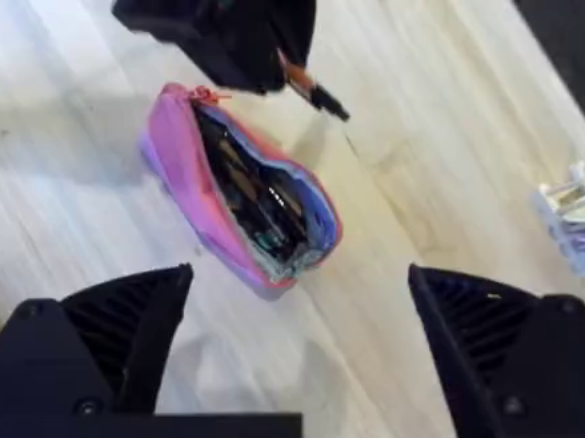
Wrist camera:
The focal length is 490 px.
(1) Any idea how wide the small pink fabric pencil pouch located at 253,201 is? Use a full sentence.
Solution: The width of the small pink fabric pencil pouch located at 253,201 is 10.6 centimetres.
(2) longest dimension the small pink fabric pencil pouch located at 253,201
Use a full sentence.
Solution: The overall length of the small pink fabric pencil pouch located at 253,201 works out to 21.8 centimetres.
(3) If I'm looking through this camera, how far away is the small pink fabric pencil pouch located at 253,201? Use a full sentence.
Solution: The estimated depth of the small pink fabric pencil pouch located at 253,201 from the camera is 48.6 centimetres.
